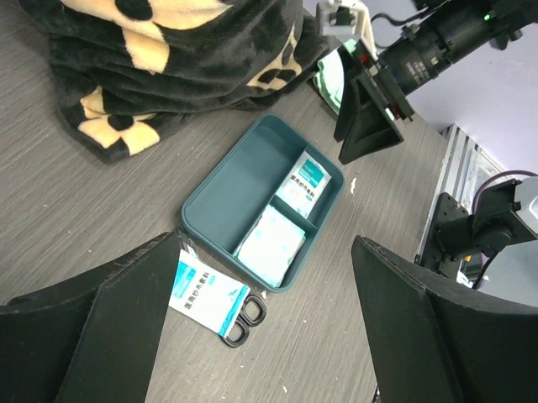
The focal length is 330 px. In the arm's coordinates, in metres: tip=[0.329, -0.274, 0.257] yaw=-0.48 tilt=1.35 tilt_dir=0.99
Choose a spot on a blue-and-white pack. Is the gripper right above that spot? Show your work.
Blue-and-white pack: pixel (206, 295)
Where the gripper would land: (175, 307)
Error right in the picture ≈ 0.030 m
Error up in the picture ≈ 0.013 m
Picture right, in the arm's axes = (cos(yaw), sin(yaw)) = (cos(-0.48), sin(-0.48)) = (0.887, -0.462)
Picture up, in the arm's axes = (-sin(yaw), cos(yaw)) = (0.462, 0.887)
Move = error right * picture right + error up * picture up = 0.030 * (0.887, -0.462) + 0.013 * (0.462, 0.887) = (0.033, -0.002) m
New position = tip + move = (0.329, -0.274) + (0.033, -0.002) = (0.362, -0.276) m
Distance to move = sqrt(0.033^2 + (-0.002)^2) = 0.033 m
Lined up (within 0.02 m)? 0.033 >= 0.02, so no
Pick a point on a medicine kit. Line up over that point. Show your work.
Medicine kit: pixel (258, 213)
Where the gripper would land: (175, 307)
Error right in the picture ≈ 0.091 m
Error up in the picture ≈ 0.124 m
Picture right, in the arm's axes = (cos(yaw), sin(yaw)) = (cos(-0.48), sin(-0.48)) = (0.887, -0.462)
Picture up, in the arm's axes = (-sin(yaw), cos(yaw)) = (0.462, 0.887)
Move = error right * picture right + error up * picture up = 0.091 * (0.887, -0.462) + 0.124 * (0.462, 0.887) = (0.138, 0.068) m
New position = tip + move = (0.329, -0.274) + (0.138, 0.068) = (0.467, -0.206) m
Distance to move = sqrt(0.138^2 + 0.068^2) = 0.154 m
Lined up already (within 0.02 m)? 0.154 >= 0.02, so no
